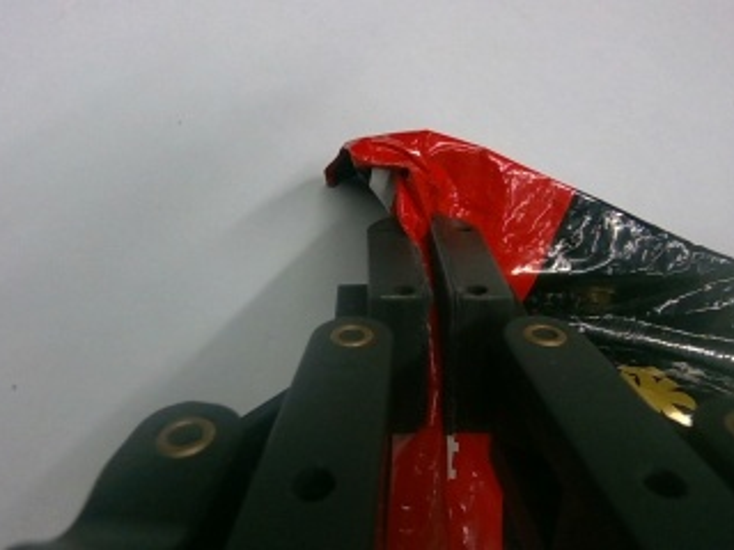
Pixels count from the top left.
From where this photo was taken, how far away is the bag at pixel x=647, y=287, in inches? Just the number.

4.2

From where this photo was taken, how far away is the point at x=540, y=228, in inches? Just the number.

4.4

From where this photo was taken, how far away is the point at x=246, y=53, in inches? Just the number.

5.1

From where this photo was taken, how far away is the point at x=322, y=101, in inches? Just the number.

5.1

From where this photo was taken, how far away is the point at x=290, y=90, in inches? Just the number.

5.1

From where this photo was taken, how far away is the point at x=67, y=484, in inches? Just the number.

3.5

